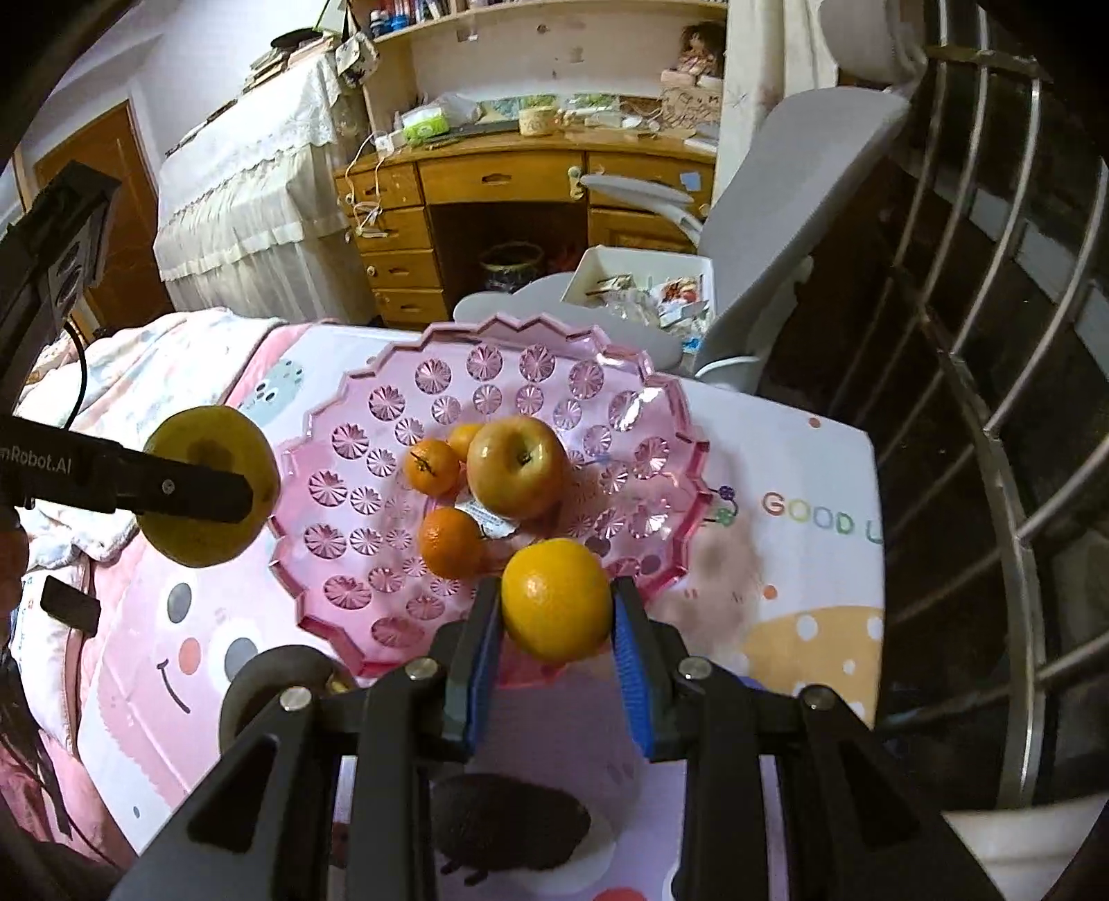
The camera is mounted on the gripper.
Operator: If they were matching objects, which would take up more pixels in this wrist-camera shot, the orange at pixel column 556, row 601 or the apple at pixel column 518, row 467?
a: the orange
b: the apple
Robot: a
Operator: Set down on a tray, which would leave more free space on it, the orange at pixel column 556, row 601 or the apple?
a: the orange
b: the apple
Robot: a
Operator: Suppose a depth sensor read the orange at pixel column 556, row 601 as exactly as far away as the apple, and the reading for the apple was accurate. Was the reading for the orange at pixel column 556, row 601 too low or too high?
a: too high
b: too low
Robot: a
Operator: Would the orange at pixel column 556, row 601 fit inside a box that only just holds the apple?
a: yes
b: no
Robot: a
